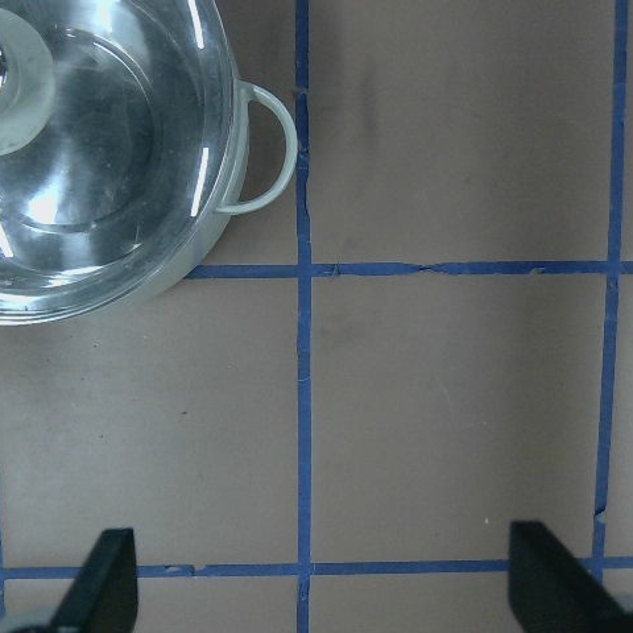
### For the lid seen at 100,158, give the up-or-down offset from the gripper's boresight in the wrist image.
0.13 metres up.

### hmm, the lid seen at 100,158... left of my hand or right?
Left.

### How far in front of the end effector tip, along its axis, is the lid seen at 100,158?
0.26 metres.

